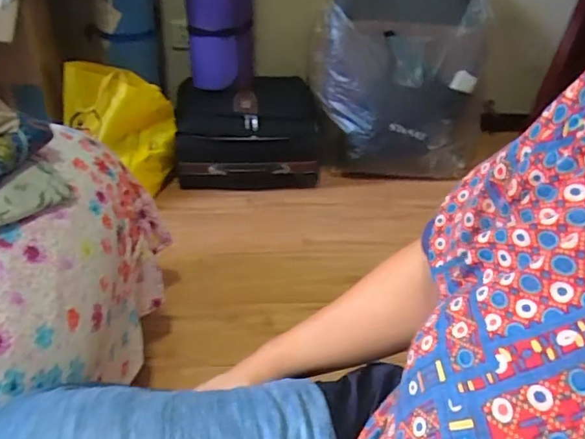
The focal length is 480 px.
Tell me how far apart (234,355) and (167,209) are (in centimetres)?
52.1

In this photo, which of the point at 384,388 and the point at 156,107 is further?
the point at 156,107

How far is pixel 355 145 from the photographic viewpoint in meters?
1.52

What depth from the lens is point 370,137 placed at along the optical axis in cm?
149.9

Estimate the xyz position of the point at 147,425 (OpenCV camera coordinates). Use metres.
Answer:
(-0.114, 0.160, 0.380)

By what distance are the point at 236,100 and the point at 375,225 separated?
0.56m

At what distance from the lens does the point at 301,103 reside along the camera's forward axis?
4.865ft

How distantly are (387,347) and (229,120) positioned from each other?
1.03 metres

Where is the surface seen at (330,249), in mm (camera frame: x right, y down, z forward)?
(102, 80, 1334)

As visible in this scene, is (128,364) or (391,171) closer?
(128,364)

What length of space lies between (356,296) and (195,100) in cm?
107.6

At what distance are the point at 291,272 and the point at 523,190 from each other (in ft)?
3.20

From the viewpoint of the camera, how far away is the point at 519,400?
0.23 m

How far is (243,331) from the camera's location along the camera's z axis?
108.8cm

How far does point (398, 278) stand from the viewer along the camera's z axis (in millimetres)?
482

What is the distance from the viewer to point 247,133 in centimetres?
140.4

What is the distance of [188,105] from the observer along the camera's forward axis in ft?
4.58

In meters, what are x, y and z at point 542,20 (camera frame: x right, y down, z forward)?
(0.785, -0.629, 1.559)

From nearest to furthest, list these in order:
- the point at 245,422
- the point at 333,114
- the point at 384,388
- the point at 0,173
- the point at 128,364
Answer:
the point at 245,422 < the point at 384,388 < the point at 0,173 < the point at 128,364 < the point at 333,114

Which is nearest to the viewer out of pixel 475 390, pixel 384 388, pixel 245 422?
pixel 475 390

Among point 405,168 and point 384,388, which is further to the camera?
point 405,168

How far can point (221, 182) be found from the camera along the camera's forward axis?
1464mm

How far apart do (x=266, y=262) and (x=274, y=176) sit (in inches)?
12.66
